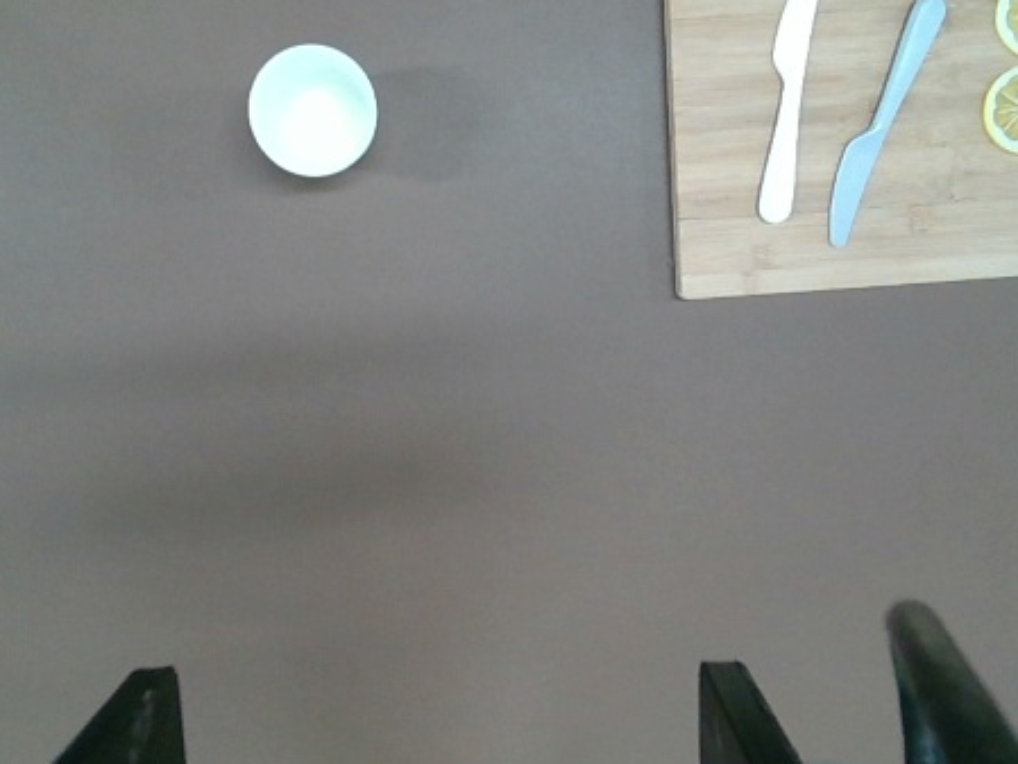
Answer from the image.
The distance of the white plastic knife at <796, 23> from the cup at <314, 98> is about 31.9 centimetres.
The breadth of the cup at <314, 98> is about 7.5 centimetres.
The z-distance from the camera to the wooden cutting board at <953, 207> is 60.3 centimetres.
